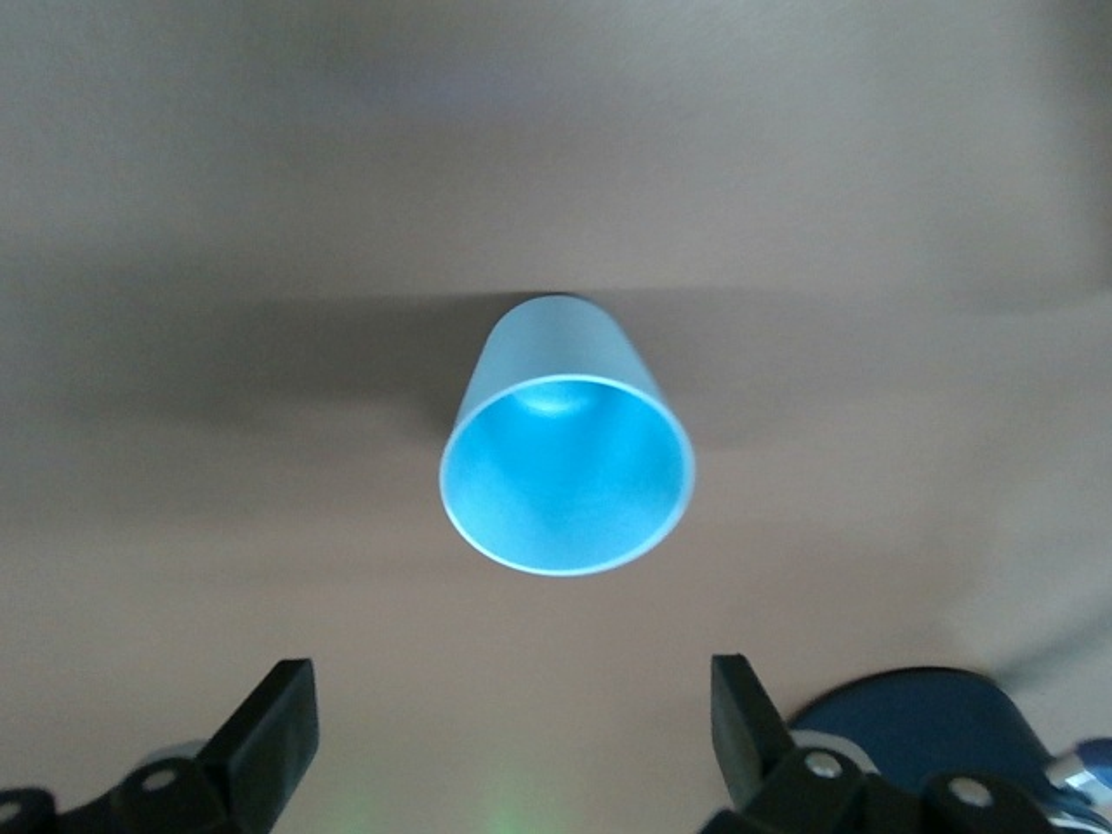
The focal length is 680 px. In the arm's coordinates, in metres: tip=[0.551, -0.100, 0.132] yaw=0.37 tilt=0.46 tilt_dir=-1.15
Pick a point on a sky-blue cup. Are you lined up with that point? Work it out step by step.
Sky-blue cup: at (569, 459)
Where the gripper would land: (522, 390)
Offset right in the image ~ 0.017 m
Offset up in the image ~ -0.014 m
Image right, in the arm's axes = (cos(yaw), sin(yaw)) = (cos(0.37), sin(0.37)) = (0.932, 0.362)
Image up, in the arm's axes = (-sin(yaw), cos(yaw)) = (-0.362, 0.932)
Move = offset right * image right + offset up * image up = 0.017 * (0.932, 0.362) + (-0.014) * (-0.362, 0.932) = (0.021, -0.007) m
New position = tip + move = (0.551, -0.100) + (0.021, -0.007) = (0.572, -0.107) m
Length of the move = sqrt(0.021**2 + (-0.007)**2) = 0.022 m
Lined up (within 0.02 m)? 0.022 >= 0.02, so no
